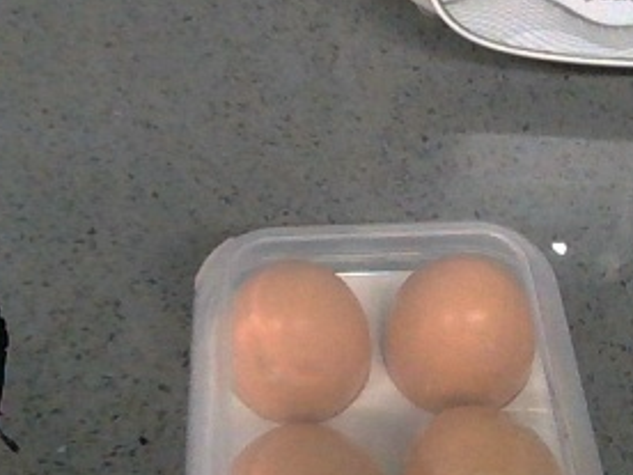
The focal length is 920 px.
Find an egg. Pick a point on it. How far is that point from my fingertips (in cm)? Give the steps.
Where the fingertips would meet: at (375, 321), depth: about 10.2 cm
Egg: at (462, 331), depth: about 24.0 cm
Forward = object depth - fingertip depth = 24.0 - 10.2 = 13.8 cm
Right of the fingertips: about 3.5 cm
Down from the fingertips: about 3.2 cm
Distance = sqrt(forward^2 + right^2 + down^2) = sqrt(13.8^2 + 3.5^2 + 3.2^2) = 14.6 cm
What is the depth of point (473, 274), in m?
0.247
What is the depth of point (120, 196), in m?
0.340
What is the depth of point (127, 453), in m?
0.276
